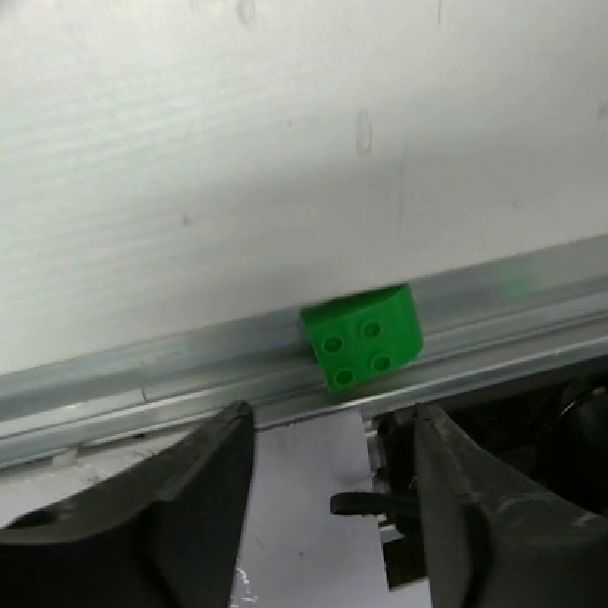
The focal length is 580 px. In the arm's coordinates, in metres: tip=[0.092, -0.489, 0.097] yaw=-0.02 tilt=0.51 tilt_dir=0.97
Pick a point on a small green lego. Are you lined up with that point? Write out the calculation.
Small green lego: at (362, 337)
Spot straight below the gripper: (278, 302)
Gap right in the picture ≈ 0.032 m
Gap up in the picture ≈ -0.016 m
Picture right, in the arm's axes = (cos(yaw), sin(yaw)) = (cos(-0.02), sin(-0.02)) = (1.000, -0.020)
Picture up, in the arm's axes = (-sin(yaw), cos(yaw)) = (0.020, 1.000)
Move = gap right · picture right + gap up · picture up = 0.032 · (1.000, -0.020) + (-0.016) · (0.020, 1.000) = (0.032, -0.017) m
New position = tip + move = (0.092, -0.489) + (0.032, -0.017) = (0.124, -0.506) m
Length of the move = √(0.032² + (-0.017)²) = 0.036 m
Lined up (within 0.02 m)? 0.036 ≥ 0.02, so no
